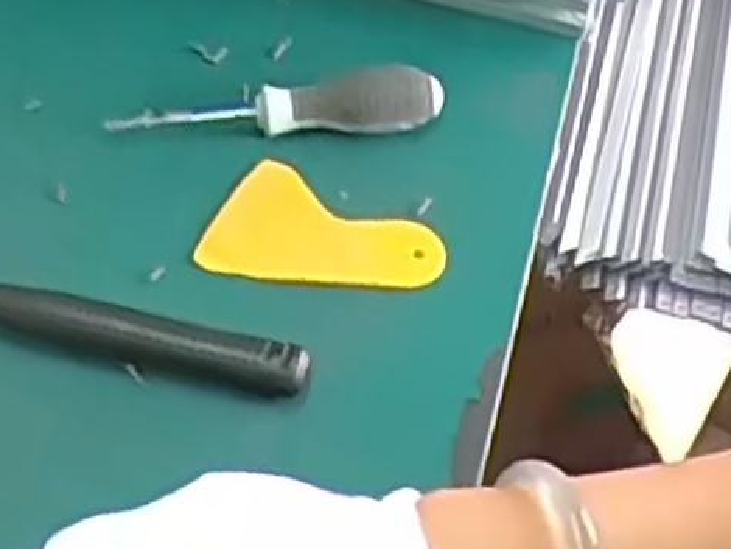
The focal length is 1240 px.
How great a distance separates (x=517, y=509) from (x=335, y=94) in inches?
10.40

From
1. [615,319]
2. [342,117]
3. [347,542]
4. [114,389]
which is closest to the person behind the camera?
[347,542]

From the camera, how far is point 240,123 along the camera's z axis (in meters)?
0.581

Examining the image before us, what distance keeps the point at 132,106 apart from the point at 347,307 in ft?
0.526

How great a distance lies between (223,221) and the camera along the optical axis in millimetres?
548

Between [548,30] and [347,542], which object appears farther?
[548,30]

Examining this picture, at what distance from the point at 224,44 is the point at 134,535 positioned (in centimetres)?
31.7

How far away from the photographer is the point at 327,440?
1.647 feet

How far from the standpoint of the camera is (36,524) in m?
0.501

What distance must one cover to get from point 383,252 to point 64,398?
152mm

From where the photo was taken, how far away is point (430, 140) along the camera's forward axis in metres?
0.592

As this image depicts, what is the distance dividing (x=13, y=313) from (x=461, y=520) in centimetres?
21.1

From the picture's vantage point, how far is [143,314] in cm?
50.2

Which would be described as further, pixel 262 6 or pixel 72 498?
pixel 262 6

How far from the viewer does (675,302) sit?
783 mm

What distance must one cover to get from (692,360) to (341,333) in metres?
0.480

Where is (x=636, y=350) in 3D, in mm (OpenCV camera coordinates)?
(194, 55, 897)

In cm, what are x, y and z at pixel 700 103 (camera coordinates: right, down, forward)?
(31.4, -16.0, 118.1)

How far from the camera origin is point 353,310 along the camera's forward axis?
1.741ft

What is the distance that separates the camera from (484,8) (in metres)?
0.663

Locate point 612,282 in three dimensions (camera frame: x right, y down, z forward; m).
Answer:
(0.154, 0.005, 0.782)

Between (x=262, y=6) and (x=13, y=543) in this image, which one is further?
(x=262, y=6)

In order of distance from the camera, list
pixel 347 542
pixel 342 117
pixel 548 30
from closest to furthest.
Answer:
pixel 347 542, pixel 342 117, pixel 548 30
